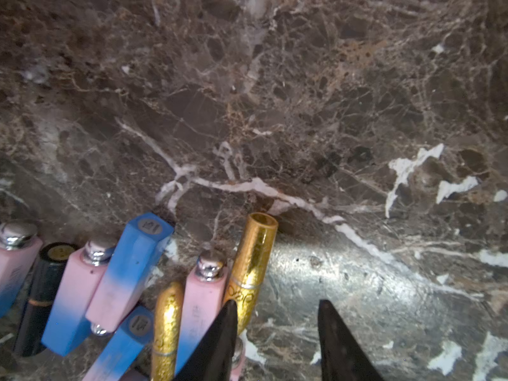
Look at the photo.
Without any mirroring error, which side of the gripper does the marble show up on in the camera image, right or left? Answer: Left.
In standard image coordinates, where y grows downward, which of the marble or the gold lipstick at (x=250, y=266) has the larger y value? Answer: The gold lipstick.
